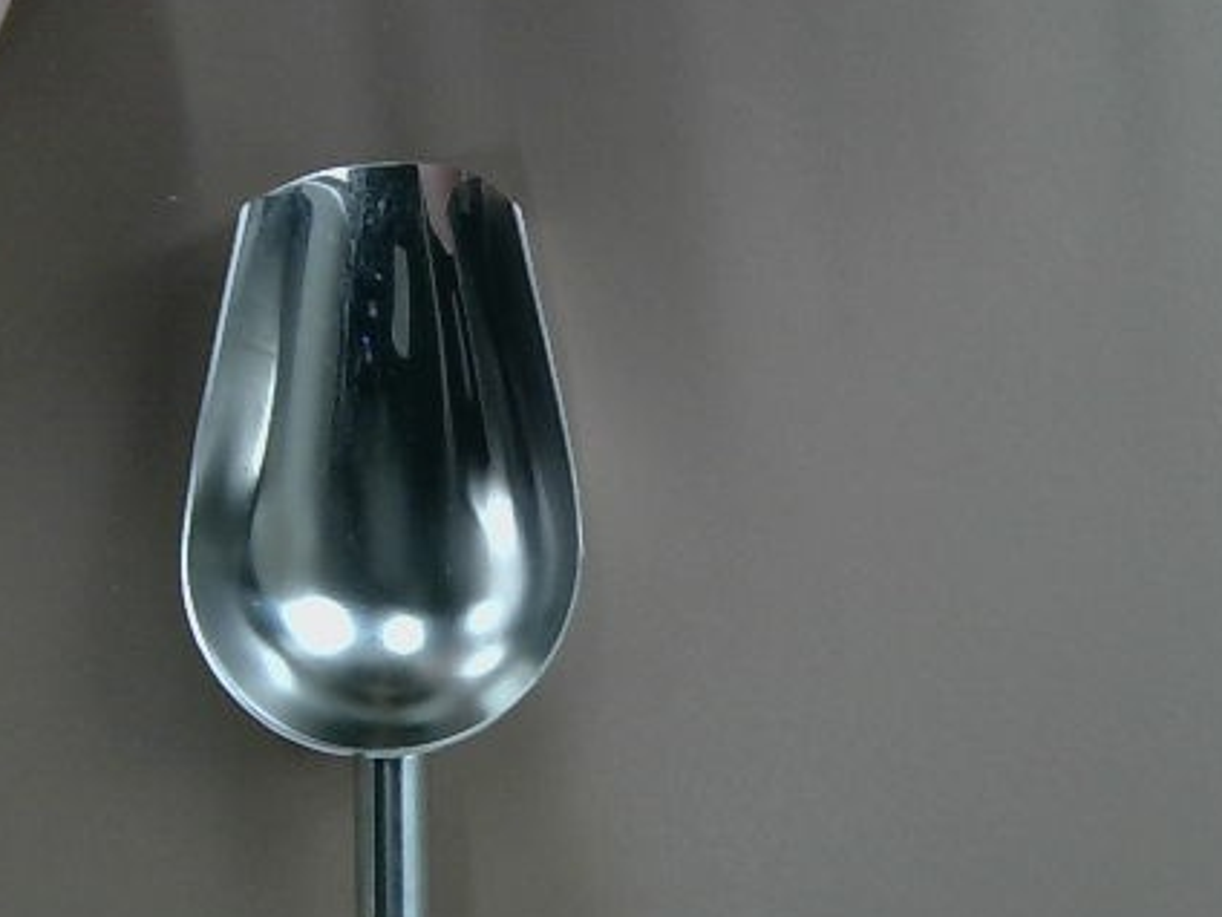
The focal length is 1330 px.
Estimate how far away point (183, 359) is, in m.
0.356
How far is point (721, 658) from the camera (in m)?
0.365
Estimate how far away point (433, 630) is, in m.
0.336
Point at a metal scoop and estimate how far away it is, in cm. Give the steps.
Pixel: (378, 508)
Opposite edges: (192, 622), (544, 666)
Apparent size = sqrt((544 - 192)**2 + (666 - 622)**2) = 355 px
True size ~ 8.6 cm
Distance = focal length * true size / apparent size = 1330 * 8.6 / 355 = 32.2 cm
